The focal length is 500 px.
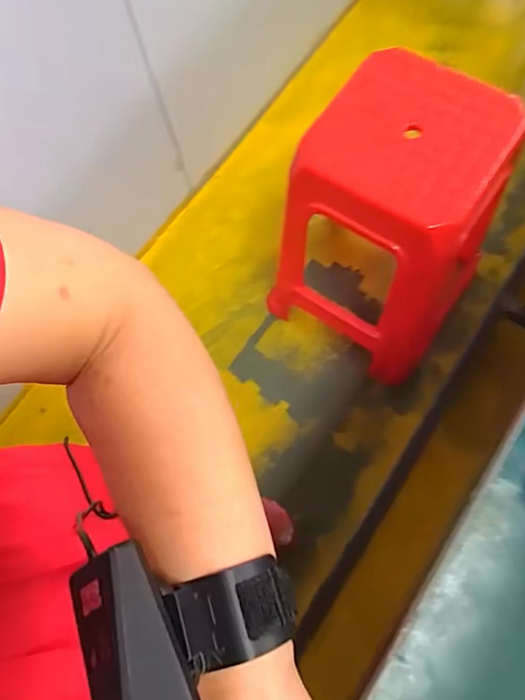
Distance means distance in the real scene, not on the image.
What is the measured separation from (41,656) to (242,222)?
4.062ft

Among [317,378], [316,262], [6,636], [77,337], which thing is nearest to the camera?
[77,337]

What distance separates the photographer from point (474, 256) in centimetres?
110.9

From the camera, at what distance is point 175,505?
21.7 cm

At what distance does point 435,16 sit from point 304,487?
5.409 feet

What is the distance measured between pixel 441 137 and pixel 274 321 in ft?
2.05

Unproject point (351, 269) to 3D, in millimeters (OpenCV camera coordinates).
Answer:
(235, -212, 1316)

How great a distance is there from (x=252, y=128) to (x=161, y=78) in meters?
0.44

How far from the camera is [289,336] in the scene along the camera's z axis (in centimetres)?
126.3

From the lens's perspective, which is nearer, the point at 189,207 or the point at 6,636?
the point at 6,636

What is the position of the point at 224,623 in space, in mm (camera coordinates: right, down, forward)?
(-16, 112, 203)

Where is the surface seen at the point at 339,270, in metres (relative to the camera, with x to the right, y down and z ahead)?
(0.202, -0.210, 1.317)

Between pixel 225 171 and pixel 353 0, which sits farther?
pixel 353 0

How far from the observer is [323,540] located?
1.08m

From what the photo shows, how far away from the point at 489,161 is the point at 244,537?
2.396ft

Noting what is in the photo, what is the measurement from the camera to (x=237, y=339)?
1283 mm

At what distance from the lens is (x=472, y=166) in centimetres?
75.2

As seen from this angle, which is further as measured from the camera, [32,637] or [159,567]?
[32,637]

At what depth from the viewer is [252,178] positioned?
143.7 centimetres

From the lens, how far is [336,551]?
1064mm

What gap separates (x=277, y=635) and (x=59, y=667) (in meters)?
0.18

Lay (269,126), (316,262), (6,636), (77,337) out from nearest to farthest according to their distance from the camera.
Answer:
(77,337) → (6,636) → (316,262) → (269,126)

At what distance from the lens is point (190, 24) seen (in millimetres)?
1146
